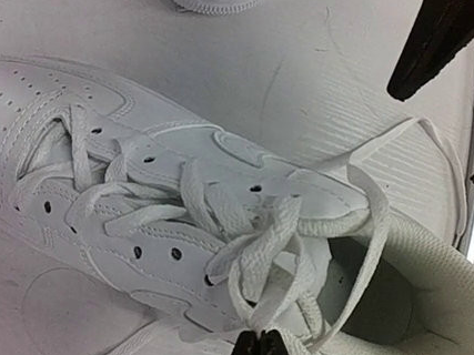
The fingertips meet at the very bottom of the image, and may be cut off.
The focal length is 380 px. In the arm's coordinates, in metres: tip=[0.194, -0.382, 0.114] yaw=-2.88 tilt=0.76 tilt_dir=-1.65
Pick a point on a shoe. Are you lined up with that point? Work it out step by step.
Shoe: at (230, 237)
Where the gripper would land if lowered vertically: (203, 294)
Error right in the image ≈ -0.009 m (measured in the arm's xy plane; from this camera angle, the point appears right of the landing spot)
Error up in the image ≈ 0.029 m
Image right, in the arm's axes = (cos(yaw), sin(yaw)) = (cos(-2.88), sin(-2.88)) = (-0.966, -0.259)
Image up, in the arm's axes = (-sin(yaw), cos(yaw)) = (0.259, -0.966)
Move = error right × image right + error up × image up = -0.009 × (-0.966, -0.259) + 0.029 × (0.259, -0.966) = (0.016, -0.026) m
New position = tip + move = (0.194, -0.382) + (0.016, -0.026) = (0.210, -0.408) m
Length of the move = √(0.016² + (-0.026)²) = 0.031 m
Lined up (within 0.02 m)? 0.031 ≥ 0.02, so no
